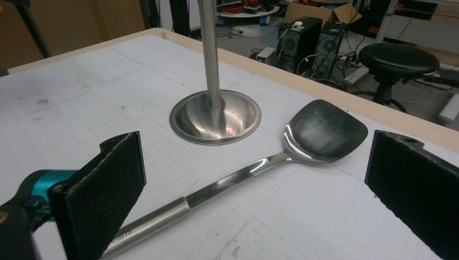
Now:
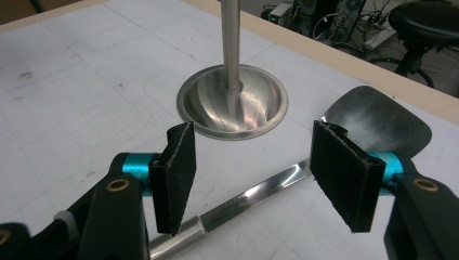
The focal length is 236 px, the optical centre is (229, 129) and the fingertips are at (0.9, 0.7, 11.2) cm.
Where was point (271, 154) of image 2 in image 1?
[246, 154]
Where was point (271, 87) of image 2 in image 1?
[248, 105]
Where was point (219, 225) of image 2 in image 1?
[199, 203]
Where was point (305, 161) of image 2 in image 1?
[272, 156]
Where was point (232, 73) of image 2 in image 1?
[214, 94]
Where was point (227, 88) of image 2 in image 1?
[211, 105]
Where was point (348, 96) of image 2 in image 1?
[306, 108]
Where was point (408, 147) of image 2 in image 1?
[351, 142]
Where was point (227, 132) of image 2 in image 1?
[210, 139]
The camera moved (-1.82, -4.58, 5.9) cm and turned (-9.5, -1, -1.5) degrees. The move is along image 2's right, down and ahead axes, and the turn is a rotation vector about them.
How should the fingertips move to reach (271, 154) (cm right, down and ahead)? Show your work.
Match in image 1: (246, 154)
Lens distortion: small
Corrected for the turn = (246, 154) rotated by (9.5, 1, 1.5) degrees = (250, 115)
Shift in y = 115 - 154 = -39 px
Pixels from centre = 115 - 129 = -14 px
Depth = (focal length * move down - pixels from centre * move ahead) / shift = (236 * (-4.58) - (-14) * 5.9) / (-39) = (-1080.88 - (-82.6)) / (-39) = -998.28 / (-39) = 25.6 cm
Right of the camera = (x - centre x) * depth / focal length = (271 - 229) * 25.6 / 236 = 4.6 cm
Down from the camera = (y - centre y) * depth / focal length = (154 - 129) * 25.6 / 236 = 2.7 cm
From the fingertips = (right, down, depth) - fingertips = (4.6, 2.7, 25.6) - (0.9, 0.7, 11.2) = (3.7, 2.0, 14.4) cm
Would the fingertips close on that exact spot? no
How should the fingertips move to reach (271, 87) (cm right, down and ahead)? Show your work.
Match in image 1: (248, 105)
Lens distortion: small
Corrected for the turn = (248, 105) rotated by (9.5, 1, 1.5) degrees = (254, 65)
Shift in y = 65 - 87 = -22 px
Pixels from centre = 65 - 129 = -64 px
Depth = (focal length * move down - pixels from centre * move ahead) / shift = (236 * (-4.58) - (-64) * 5.9) / (-22) = (-1080.88 - (-377.6)) / (-22) = -703.28 / (-22) = 32.0 cm
Right of the camera = (x - centre x) * depth / focal length = (271 - 229) * 32.0 / 236 = 5.7 cm
Down from the camera = (y - centre y) * depth / focal length = (87 - 129) * 32.0 / 236 = -5.7 cm
From the fingertips = (right, down, depth) - fingertips = (5.7, -5.7, 32.0) - (0.9, 0.7, 11.2) = (4.8, -6.4, 20.8) cm
Would the fingertips close on that exact spot? no
